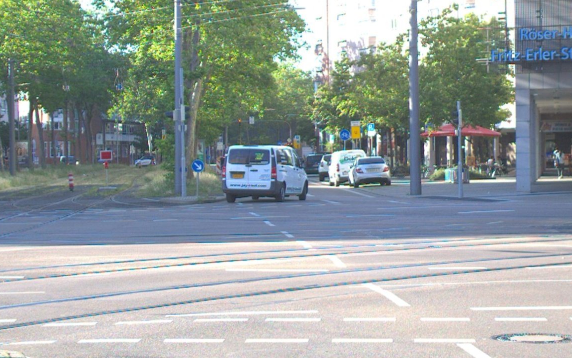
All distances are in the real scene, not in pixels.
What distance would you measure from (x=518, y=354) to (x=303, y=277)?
27.7 feet

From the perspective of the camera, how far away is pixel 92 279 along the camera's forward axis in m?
21.6

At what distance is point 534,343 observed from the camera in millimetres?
14161

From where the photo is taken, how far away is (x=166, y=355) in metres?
13.4

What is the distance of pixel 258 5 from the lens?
3023 inches

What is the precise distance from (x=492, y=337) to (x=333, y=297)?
4.45 m

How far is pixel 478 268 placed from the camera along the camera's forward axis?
23068mm

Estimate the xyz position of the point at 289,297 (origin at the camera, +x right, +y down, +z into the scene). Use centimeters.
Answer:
(4, 130, 1894)

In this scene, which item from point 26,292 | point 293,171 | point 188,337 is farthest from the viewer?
point 293,171

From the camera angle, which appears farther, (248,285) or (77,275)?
(77,275)

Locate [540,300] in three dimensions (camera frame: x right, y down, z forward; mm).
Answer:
(2682, 1270, 17979)

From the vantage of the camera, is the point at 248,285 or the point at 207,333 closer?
the point at 207,333

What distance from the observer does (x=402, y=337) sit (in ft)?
48.0

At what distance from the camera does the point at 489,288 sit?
19.4 metres

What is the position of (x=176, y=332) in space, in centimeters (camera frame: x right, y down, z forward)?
(-96, 134, 1507)

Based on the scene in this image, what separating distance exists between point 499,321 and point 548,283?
13.6 ft

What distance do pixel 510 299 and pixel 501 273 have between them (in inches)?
158

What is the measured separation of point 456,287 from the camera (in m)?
19.7

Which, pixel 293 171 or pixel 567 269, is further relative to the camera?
pixel 293 171

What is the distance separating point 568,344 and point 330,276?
328 inches

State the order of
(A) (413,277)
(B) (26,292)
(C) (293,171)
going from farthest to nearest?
(C) (293,171), (A) (413,277), (B) (26,292)

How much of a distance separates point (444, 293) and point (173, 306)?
305 centimetres

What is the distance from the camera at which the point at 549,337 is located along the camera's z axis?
14.6 m
